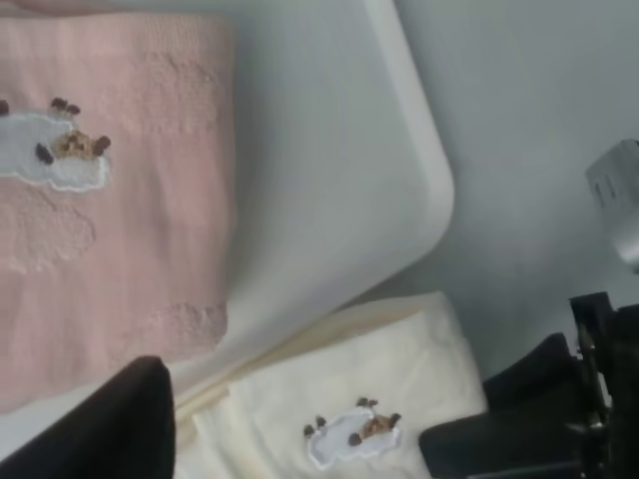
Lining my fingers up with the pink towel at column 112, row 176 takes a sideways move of 8.2 cm to the left.
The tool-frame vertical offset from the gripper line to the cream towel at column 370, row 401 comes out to 11.9 cm down.
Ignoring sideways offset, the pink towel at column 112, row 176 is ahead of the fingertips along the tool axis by 10.2 cm.
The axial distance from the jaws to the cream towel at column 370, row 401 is 14.4 cm.
